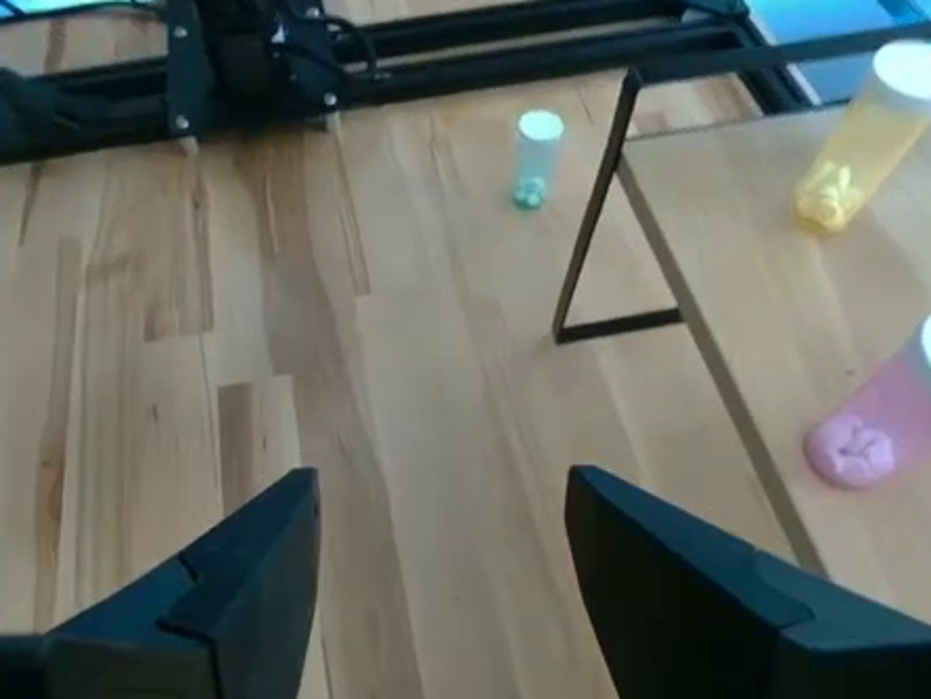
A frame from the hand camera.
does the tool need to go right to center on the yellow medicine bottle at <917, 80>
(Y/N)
Y

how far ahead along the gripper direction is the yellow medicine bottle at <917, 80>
123 mm

